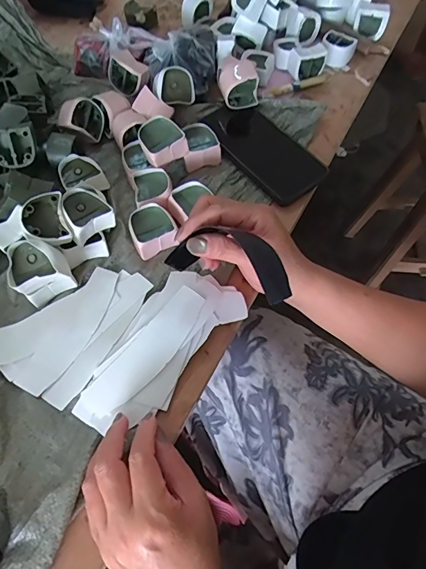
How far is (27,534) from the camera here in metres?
0.309

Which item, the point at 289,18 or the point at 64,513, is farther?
the point at 289,18

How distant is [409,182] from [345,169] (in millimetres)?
381

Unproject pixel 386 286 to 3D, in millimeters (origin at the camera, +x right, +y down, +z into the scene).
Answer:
(525, 7, 1253)

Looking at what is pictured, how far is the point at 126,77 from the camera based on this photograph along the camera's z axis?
535 mm

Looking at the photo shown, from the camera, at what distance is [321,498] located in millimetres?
459

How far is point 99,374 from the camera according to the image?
362 millimetres

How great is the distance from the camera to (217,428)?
22.38 inches

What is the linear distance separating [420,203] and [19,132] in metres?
0.824

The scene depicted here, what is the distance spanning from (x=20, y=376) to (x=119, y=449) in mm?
125

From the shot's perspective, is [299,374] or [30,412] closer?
[30,412]

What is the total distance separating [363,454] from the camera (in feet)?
1.497

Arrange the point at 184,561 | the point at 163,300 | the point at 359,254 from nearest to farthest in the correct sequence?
1. the point at 184,561
2. the point at 163,300
3. the point at 359,254

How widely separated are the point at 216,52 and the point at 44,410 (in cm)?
49.2

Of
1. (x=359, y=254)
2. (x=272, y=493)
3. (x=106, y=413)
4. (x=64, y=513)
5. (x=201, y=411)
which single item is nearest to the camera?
(x=64, y=513)

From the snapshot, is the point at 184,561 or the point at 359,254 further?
the point at 359,254

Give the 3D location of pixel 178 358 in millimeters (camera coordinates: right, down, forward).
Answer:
(-31, 66, 370)

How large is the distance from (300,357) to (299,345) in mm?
18

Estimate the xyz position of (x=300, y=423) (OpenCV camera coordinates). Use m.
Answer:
(0.104, 0.166, 0.494)

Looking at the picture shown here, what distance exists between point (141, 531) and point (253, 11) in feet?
1.982

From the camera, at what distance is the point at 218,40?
0.559 m

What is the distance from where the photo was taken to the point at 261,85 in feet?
1.862

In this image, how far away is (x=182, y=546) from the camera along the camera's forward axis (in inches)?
11.06
